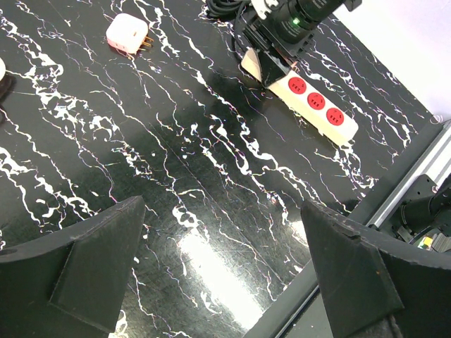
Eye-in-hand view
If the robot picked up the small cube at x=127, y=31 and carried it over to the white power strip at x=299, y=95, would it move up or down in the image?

down

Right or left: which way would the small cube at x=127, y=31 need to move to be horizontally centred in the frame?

right

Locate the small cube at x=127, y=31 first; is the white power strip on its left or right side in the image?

right

